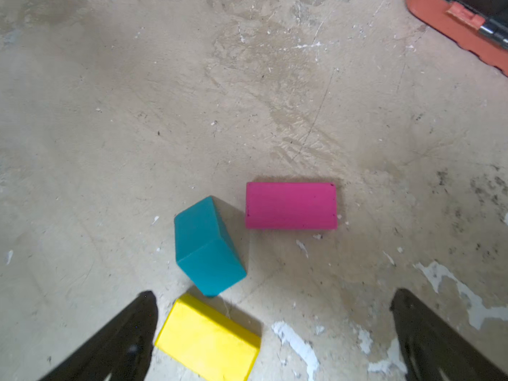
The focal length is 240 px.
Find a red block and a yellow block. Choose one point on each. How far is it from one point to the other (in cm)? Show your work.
Red block: pixel (284, 206), depth ≈ 16.1 cm
Yellow block: pixel (200, 338), depth ≈ 14.5 cm
Offset across the image ≈ 8.8 cm
Depth offset = 16.1 - 14.5 = 1.6 cm
Distance = sqrt(offset across the image^2 + depth offset^2) = sqrt(8.8^2 + 1.6^2) = 8.9 cm
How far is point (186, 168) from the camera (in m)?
0.182
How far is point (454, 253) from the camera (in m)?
0.167
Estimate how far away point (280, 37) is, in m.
0.204
